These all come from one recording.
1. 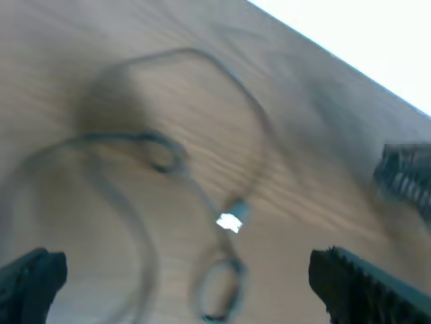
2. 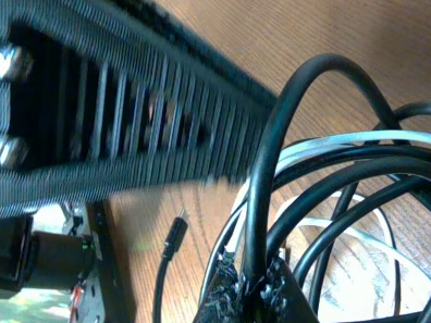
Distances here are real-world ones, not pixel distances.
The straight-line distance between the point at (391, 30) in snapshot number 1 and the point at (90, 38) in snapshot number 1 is 51.7 cm.
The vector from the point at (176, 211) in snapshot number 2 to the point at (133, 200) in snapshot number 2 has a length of 10.0 cm.
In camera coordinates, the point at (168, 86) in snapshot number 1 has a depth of 34.7 cm.
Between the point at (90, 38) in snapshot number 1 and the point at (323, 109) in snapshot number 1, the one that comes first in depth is the point at (90, 38) in snapshot number 1.
